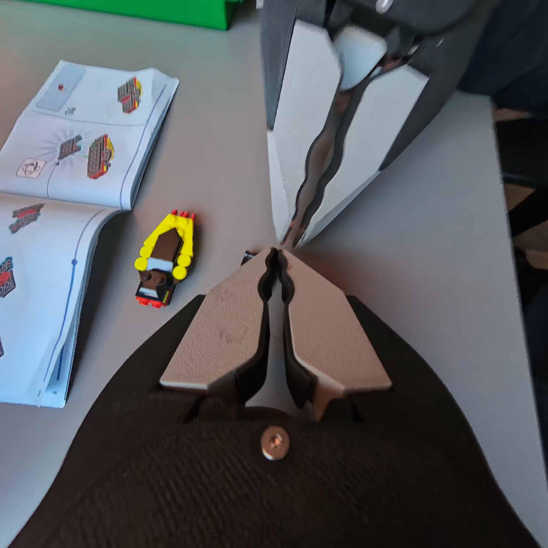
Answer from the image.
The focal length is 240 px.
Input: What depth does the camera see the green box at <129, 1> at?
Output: Around 0.23 m
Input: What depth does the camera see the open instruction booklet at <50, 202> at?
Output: Around 0.16 m
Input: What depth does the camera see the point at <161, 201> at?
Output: Around 0.18 m
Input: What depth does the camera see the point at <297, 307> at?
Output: Around 0.09 m
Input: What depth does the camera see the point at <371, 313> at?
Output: Around 0.09 m
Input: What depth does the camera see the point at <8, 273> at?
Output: Around 0.14 m
